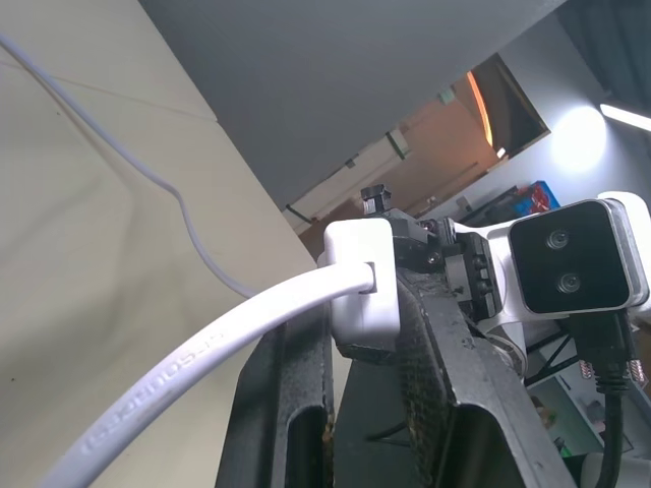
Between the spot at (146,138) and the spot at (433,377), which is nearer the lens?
spot at (433,377)
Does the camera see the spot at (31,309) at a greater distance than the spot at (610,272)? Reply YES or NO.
YES
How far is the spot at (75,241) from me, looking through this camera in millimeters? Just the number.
250
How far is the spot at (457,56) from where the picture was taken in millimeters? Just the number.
887
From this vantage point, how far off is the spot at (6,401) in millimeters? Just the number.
169
